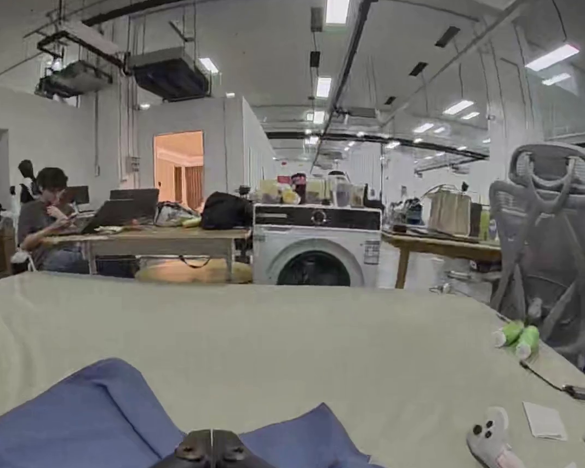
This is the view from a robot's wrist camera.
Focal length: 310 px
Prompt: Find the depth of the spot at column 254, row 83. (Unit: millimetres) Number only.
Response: 7827

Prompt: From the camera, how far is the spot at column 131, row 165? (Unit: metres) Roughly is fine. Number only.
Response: 5.88

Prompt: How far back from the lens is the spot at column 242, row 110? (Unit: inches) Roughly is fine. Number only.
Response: 244

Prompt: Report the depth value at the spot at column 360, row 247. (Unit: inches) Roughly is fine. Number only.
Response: 56

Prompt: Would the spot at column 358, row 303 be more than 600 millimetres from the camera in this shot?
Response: yes

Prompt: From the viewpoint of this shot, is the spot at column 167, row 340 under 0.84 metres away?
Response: yes

